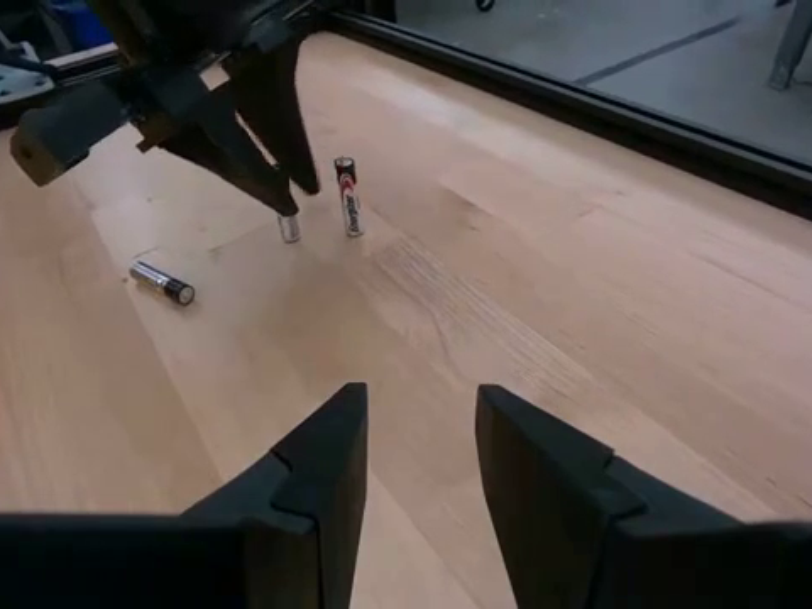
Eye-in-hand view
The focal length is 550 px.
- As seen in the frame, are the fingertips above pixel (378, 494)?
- yes
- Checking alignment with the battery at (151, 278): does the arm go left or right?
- left
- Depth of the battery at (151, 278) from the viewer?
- 28.3 centimetres
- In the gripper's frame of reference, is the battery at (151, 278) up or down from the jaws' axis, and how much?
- 3.1 centimetres down
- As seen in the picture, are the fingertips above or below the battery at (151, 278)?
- below
